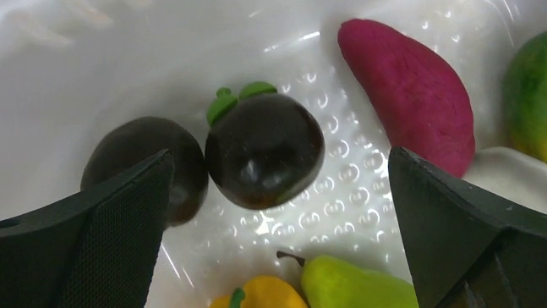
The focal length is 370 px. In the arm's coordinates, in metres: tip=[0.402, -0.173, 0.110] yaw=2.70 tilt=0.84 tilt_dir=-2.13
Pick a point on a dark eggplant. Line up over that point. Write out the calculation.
Dark eggplant: pixel (265, 139)
Where the gripper would land: (275, 146)
Error right in the picture ≈ -0.005 m
Error up in the picture ≈ 0.004 m
Picture right, in the arm's axes = (cos(yaw), sin(yaw)) = (cos(2.70), sin(2.70)) = (-0.904, 0.427)
Picture up, in the arm's axes = (-sin(yaw), cos(yaw)) = (-0.427, -0.904)
Move = error right × picture right + error up × picture up = -0.005 × (-0.904, 0.427) + 0.004 × (-0.427, -0.904) = (0.003, -0.006) m
Goal = tip + move = (0.402, -0.173) + (0.003, -0.006) = (0.405, -0.179) m
Length of the move = √(0.003² + (-0.006)²) = 0.007 m
Lined up before moving (within 0.02 m)? 0.007 < 0.02, so yes
